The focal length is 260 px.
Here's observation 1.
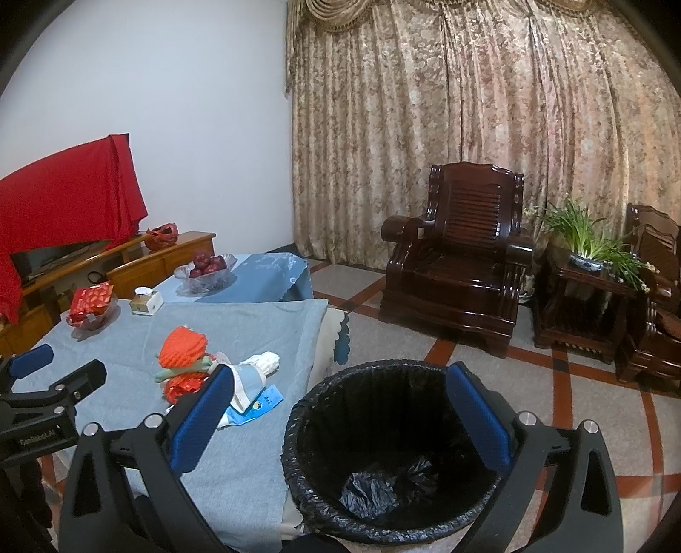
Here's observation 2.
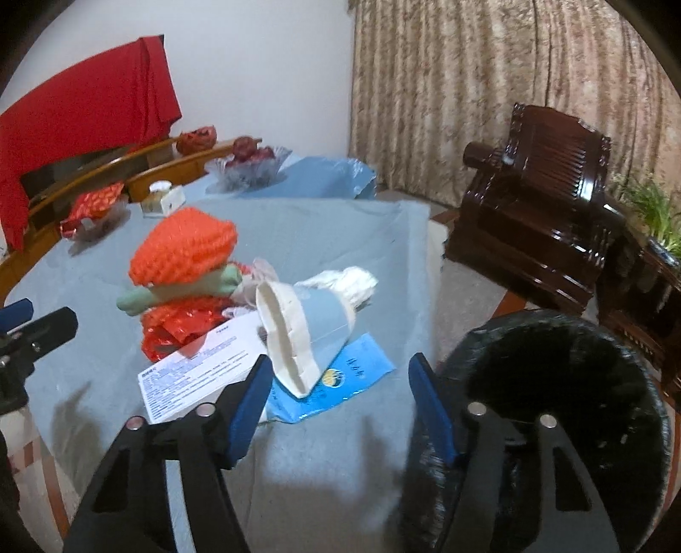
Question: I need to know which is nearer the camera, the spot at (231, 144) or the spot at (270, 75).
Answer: The spot at (231, 144).

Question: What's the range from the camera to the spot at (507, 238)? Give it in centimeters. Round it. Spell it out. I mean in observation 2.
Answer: One hundred centimetres.

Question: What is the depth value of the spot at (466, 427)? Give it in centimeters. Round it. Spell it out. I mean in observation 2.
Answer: Seven centimetres.

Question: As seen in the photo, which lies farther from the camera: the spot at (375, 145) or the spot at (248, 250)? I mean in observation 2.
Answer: The spot at (375, 145).

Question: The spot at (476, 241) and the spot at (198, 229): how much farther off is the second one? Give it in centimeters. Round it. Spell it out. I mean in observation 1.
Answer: Thirty-three centimetres.

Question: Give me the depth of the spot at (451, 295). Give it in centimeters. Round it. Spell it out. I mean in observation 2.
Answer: One hundred nine centimetres.

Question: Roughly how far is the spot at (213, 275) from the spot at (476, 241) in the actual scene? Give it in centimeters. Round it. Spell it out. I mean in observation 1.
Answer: One hundred sixty-one centimetres.

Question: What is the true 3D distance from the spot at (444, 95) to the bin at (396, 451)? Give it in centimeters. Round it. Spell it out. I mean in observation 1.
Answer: Two hundred twenty-two centimetres.

